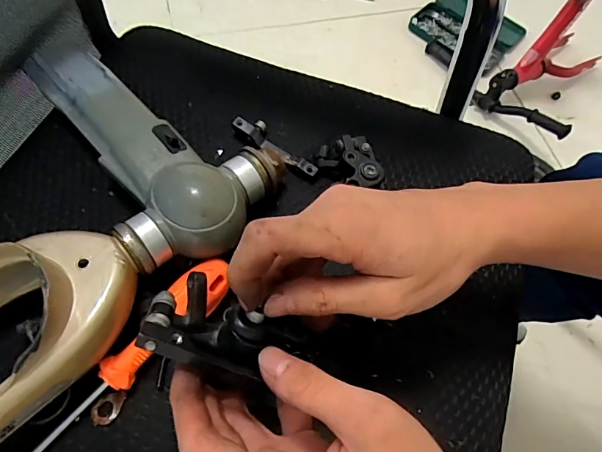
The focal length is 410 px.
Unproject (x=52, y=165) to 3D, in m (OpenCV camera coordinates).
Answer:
(-0.213, -0.052, 0.353)

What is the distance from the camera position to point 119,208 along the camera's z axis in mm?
335

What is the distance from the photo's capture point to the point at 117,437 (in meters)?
0.261

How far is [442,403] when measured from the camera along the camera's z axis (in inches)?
11.03

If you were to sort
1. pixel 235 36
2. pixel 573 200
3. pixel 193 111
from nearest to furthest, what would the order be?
1. pixel 573 200
2. pixel 193 111
3. pixel 235 36

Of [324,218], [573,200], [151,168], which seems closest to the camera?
[324,218]

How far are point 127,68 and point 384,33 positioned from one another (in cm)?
86.4

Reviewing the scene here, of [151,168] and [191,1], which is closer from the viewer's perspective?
[151,168]

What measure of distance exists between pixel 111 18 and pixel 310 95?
0.870 m

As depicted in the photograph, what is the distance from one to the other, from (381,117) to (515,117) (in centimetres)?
71.6

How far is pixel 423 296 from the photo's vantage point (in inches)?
7.82

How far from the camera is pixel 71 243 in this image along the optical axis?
26.7cm

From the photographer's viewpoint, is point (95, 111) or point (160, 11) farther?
point (160, 11)

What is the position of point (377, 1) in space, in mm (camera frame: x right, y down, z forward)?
(212, -622, 1137)

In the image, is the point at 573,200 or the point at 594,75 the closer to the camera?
the point at 573,200

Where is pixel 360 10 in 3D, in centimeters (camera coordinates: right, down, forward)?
(16.2, -58.9, 112.5)

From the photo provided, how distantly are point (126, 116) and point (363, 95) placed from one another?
0.708 ft

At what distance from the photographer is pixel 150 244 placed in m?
0.279

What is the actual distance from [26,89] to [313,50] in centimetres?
79.9

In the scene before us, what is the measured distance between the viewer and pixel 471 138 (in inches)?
14.96

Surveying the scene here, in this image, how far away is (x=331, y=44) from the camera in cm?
106.3

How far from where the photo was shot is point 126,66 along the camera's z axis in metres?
0.411

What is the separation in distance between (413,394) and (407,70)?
3.080ft
